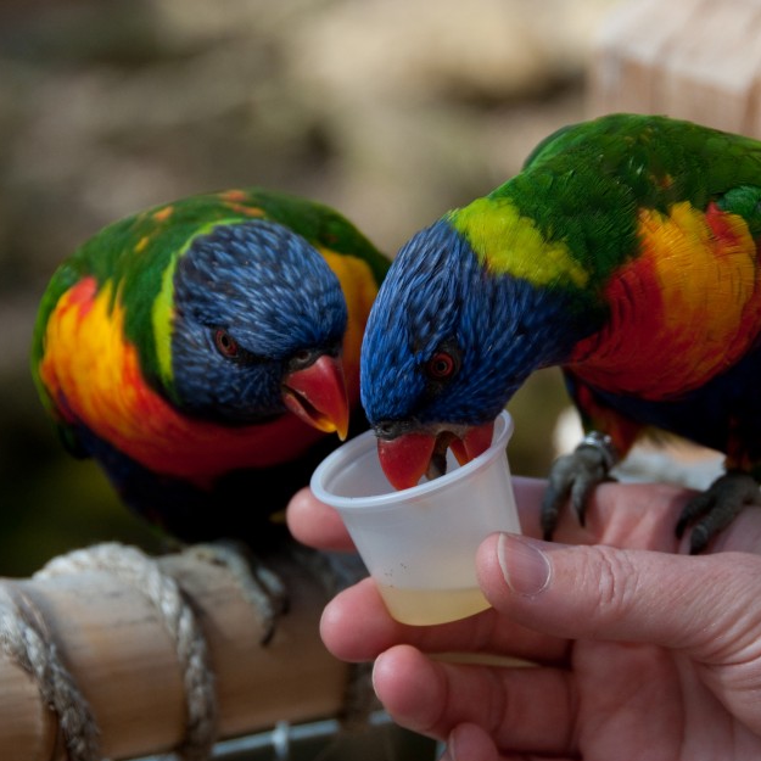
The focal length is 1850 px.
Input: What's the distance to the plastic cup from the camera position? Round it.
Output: 37 centimetres
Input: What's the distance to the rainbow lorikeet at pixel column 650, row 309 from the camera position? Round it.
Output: 39 centimetres
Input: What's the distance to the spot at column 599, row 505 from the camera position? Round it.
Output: 45 centimetres
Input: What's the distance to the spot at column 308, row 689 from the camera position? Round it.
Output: 43 centimetres
